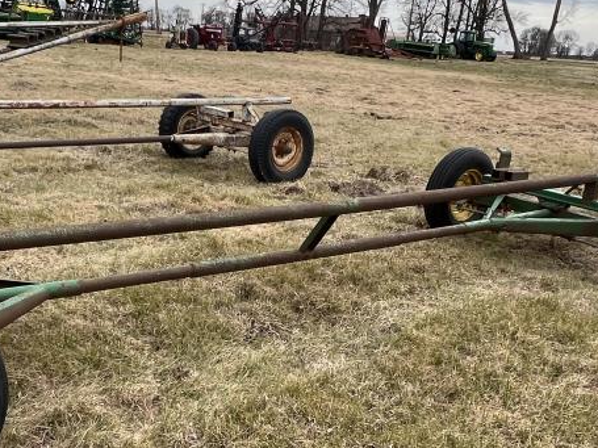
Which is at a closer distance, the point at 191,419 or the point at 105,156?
the point at 191,419

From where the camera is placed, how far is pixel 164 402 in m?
2.83

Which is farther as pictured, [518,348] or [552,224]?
[552,224]

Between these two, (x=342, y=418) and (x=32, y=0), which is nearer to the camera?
(x=342, y=418)

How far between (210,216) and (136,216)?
9.30ft

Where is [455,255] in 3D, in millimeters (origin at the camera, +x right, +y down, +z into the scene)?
(1123, 253, 5448)

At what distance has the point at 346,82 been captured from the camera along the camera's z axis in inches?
864

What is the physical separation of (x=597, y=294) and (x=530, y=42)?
7652 centimetres

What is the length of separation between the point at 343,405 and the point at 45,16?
1095 inches

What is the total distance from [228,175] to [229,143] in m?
0.34

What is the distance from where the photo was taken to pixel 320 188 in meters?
7.27

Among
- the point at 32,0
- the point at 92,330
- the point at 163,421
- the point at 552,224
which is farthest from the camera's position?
the point at 32,0

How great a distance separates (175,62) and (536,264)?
67.6ft

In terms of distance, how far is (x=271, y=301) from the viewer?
4.12 m

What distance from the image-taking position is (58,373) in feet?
9.68

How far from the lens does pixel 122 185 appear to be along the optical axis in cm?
648

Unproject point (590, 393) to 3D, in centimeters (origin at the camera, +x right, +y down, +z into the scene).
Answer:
(132, 79, 339)

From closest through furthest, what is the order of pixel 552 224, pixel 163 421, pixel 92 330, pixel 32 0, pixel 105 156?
pixel 163 421 < pixel 92 330 < pixel 552 224 < pixel 105 156 < pixel 32 0

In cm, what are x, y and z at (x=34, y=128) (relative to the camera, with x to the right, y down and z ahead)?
(-350, -127, 928)

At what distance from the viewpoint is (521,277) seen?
512 centimetres

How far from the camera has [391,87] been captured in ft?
70.7

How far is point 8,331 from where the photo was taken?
328 cm

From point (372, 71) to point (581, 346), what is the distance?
2490 cm
